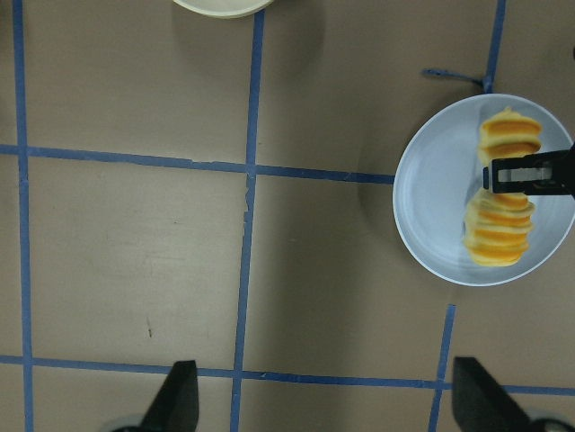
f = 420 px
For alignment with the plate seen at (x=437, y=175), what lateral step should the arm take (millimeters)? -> right: 146
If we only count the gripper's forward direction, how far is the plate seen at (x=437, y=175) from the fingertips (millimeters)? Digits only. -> 305
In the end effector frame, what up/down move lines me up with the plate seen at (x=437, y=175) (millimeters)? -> up: 69
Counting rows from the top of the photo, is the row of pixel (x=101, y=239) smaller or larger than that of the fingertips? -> smaller
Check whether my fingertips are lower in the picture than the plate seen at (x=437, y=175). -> yes
